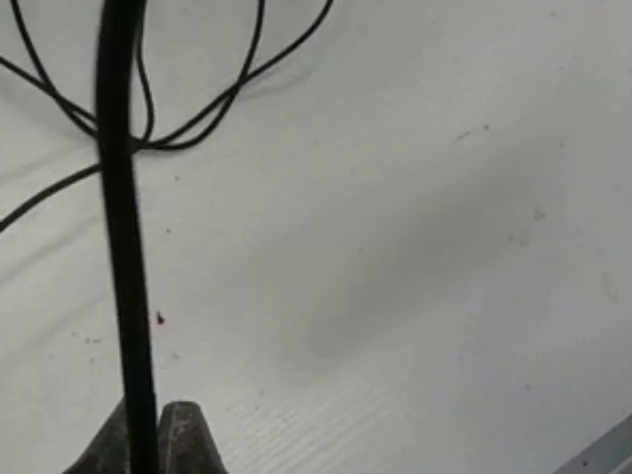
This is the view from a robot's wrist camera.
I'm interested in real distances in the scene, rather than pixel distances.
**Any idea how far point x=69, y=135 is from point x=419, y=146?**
about 6.3 inches

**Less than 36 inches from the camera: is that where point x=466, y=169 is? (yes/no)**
yes

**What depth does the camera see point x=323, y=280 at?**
about 14.3 inches

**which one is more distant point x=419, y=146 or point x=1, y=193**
point x=419, y=146

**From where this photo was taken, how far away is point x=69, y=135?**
about 12.9 inches

